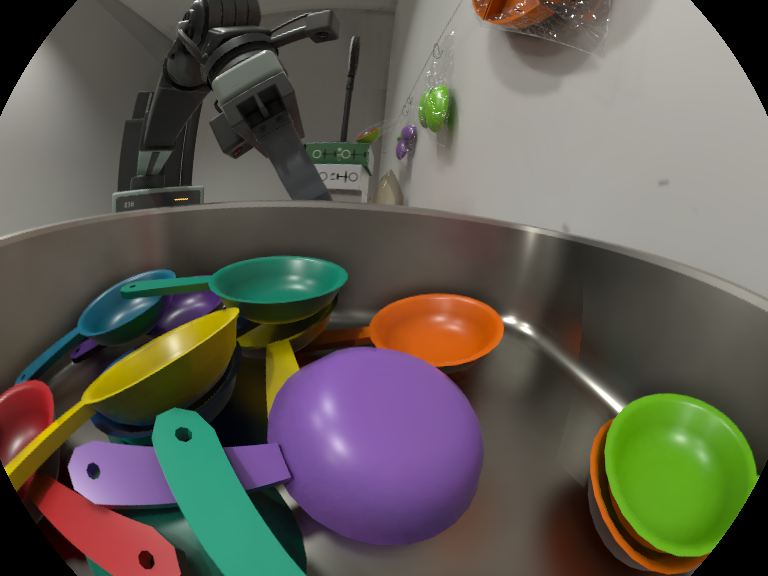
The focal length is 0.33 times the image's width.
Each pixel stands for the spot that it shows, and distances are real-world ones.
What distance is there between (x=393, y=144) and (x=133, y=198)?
1.120 metres

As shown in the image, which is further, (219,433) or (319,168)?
(319,168)

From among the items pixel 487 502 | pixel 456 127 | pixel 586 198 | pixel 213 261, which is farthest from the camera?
pixel 456 127

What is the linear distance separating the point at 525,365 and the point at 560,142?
17.3 cm

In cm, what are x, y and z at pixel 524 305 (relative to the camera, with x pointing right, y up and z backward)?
(6.3, -0.8, -10.1)

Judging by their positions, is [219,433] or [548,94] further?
[548,94]

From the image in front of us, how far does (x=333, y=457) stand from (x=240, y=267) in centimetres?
7.1

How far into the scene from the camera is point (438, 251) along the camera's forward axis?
0.105 metres

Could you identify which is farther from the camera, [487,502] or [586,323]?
[586,323]

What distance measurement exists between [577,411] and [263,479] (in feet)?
0.248

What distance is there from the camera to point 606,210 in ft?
0.349

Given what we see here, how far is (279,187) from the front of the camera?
1.829 metres

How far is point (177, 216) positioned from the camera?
0.090m

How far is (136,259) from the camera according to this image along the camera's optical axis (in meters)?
0.077

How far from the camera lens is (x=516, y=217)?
0.680 ft

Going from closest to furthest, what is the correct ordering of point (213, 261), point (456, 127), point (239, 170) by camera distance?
point (213, 261), point (456, 127), point (239, 170)

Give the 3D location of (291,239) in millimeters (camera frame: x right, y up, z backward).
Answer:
(-38, 20, -98)

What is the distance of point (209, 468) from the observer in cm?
1.9

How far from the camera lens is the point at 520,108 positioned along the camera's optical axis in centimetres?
17.7

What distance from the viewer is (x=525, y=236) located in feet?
0.341

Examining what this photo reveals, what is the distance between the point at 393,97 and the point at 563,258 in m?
1.557

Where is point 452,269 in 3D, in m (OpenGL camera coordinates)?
(0.029, 0.008, -0.106)
